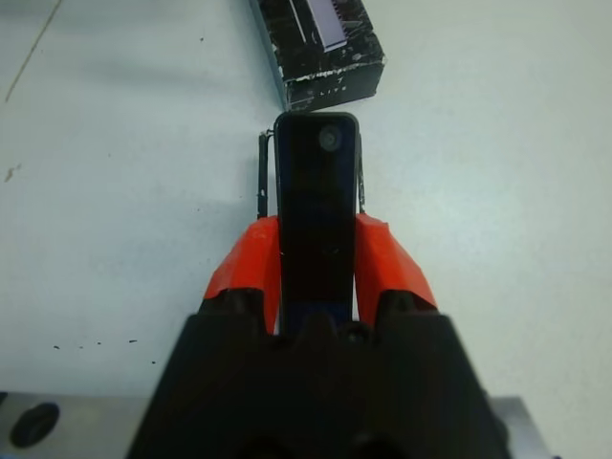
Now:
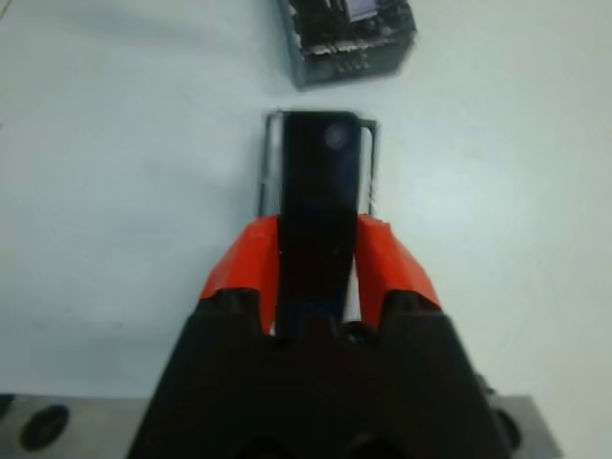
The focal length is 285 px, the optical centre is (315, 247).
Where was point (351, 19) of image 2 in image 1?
[325, 50]
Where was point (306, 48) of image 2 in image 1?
[288, 76]
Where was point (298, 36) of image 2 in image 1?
[280, 67]
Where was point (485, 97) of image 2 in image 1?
[455, 106]
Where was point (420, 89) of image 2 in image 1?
[394, 105]
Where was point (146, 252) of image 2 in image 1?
[152, 270]
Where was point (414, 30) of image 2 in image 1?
[382, 54]
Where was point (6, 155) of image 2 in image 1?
[22, 191]
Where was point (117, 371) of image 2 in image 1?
[125, 389]
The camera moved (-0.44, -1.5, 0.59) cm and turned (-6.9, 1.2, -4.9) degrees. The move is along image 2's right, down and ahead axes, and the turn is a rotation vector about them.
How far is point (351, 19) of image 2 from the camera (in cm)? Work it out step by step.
In image 1: (325, 50)
Lens distortion: small
Without the rotation = (325, 50) rotated by (6.9, -1.2, 4.9) degrees = (340, -4)
Disparity in y = -4 − 19 = -23 px
Pixels from centre = -4 − 247 = -251 px
Depth = (focal length × move down − pixels from centre × move ahead) / disparity = (285 × (-1.5) − (-251) × 0.59) / (-23) = (-427.5 − (-148.09)) / (-23) = -279.41 / (-23) = 12.1 cm
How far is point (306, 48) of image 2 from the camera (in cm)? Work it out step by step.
In image 1: (288, 76)
Lens distortion: small
Without the rotation = (288, 76) rotated by (6.9, -1.2, 4.9) degrees = (297, 23)
Disparity in y = 23 − 48 = -25 px
Pixels from centre = 23 − 247 = -224 px
Depth = (focal length × move down − pixels from centre × move ahead) / disparity = (285 × (-1.5) − (-224) × 0.59) / (-25) = (-427.5 − (-132.16)) / (-25) = -295.34 / (-25) = 11.8 cm
